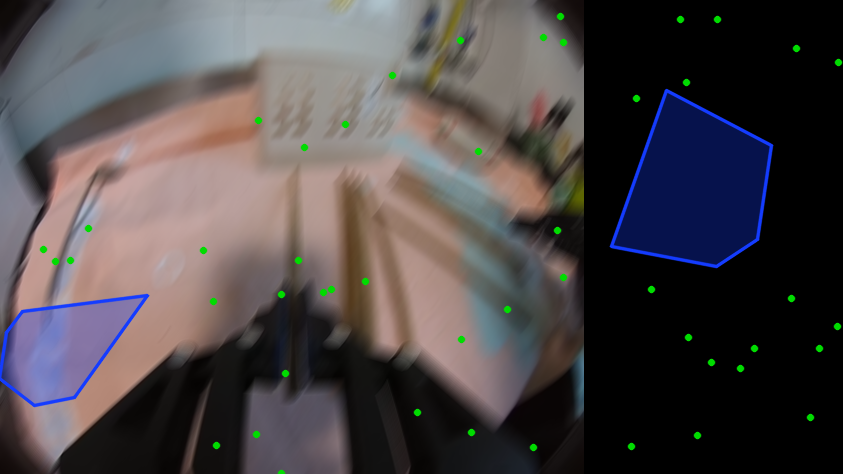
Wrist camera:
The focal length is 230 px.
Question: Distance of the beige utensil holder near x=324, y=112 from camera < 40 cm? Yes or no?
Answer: Yes.

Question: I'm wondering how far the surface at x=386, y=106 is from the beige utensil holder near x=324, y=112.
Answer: ~8.7 cm.

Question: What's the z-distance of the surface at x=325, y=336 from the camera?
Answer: ~7.6 cm.

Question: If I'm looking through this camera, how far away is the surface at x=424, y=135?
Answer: ~40.2 cm.

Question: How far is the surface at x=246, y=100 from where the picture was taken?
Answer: ~29.3 cm.

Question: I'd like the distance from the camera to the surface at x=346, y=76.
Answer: ~19.0 cm.

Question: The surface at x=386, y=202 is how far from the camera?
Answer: ~24.2 cm.

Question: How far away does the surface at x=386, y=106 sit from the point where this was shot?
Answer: ~23.3 cm.

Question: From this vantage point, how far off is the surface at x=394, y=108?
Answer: ~23.9 cm.

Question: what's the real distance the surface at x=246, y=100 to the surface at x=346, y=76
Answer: ~16.8 cm.

